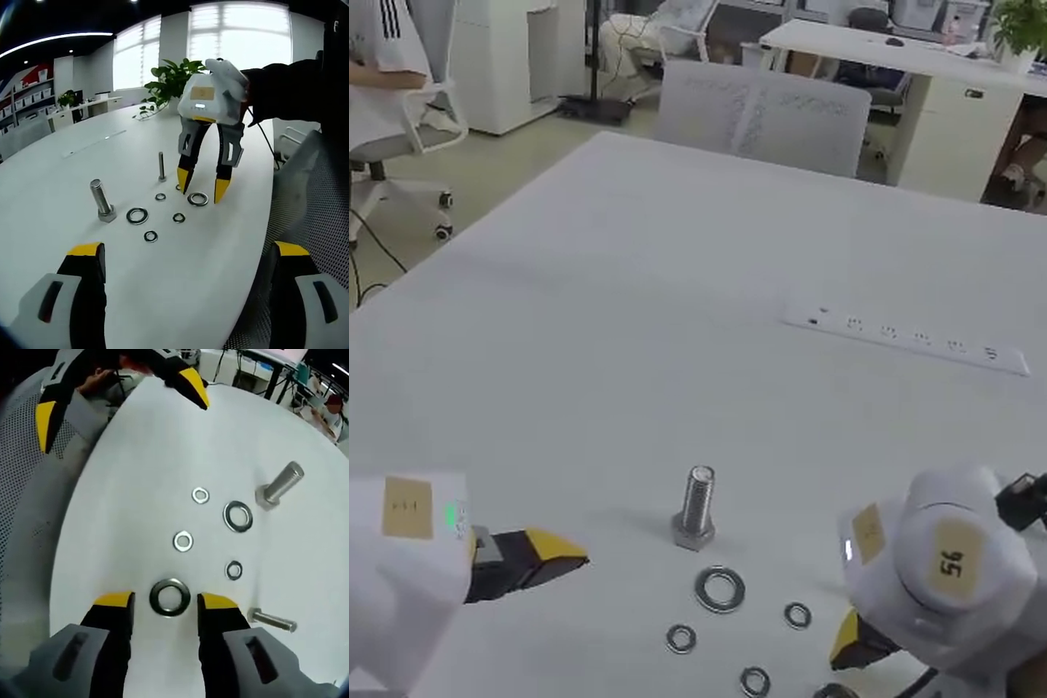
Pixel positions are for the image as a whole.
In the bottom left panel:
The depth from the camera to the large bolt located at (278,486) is 13 centimeters.
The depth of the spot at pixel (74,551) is 13 centimeters.
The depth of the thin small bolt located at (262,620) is 10 centimeters.
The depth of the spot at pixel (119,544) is 14 centimeters.
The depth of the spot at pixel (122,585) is 13 centimeters.
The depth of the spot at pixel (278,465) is 19 centimeters.
